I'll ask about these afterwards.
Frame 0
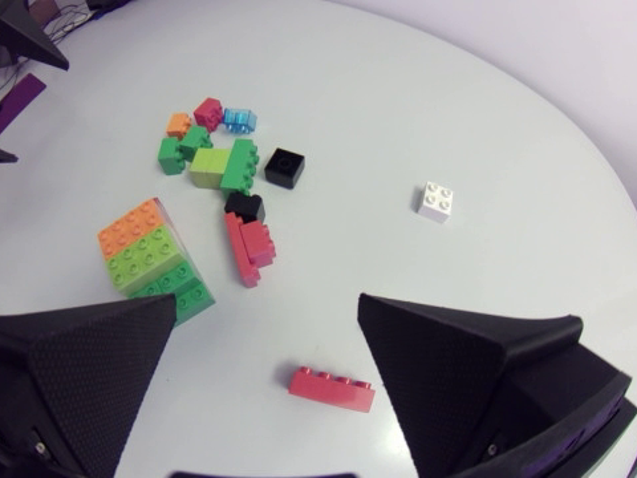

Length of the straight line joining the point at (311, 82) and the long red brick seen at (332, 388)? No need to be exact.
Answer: Approximately 37 cm.
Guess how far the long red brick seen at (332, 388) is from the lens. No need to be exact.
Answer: About 20 cm.
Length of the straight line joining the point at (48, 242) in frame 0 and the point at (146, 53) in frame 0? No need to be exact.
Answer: About 40 cm apart.
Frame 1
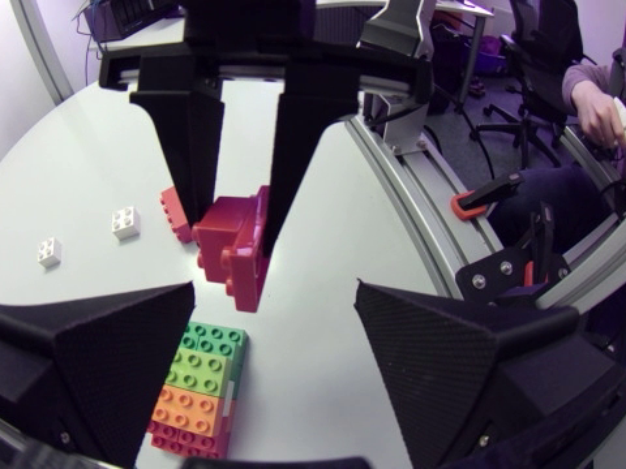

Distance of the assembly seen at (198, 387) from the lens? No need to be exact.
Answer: It's roughly 18 cm from the lens.
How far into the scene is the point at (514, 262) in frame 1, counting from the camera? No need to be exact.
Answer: 25 cm.
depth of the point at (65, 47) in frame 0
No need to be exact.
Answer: That's 50 cm.
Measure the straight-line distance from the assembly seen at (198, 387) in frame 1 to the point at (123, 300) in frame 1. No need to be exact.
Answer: ~15 cm
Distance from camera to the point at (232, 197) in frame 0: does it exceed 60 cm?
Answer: No.
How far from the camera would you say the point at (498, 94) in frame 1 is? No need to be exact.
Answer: The point at (498, 94) in frame 1 sits about 180 cm away.
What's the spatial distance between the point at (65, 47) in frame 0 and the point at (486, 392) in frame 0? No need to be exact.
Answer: Estimated: 104 cm.
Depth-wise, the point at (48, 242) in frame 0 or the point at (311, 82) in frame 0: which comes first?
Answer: The point at (48, 242) in frame 0 is nearer the lens.
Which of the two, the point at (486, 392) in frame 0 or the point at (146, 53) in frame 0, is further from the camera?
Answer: The point at (146, 53) in frame 0, it's more distant.
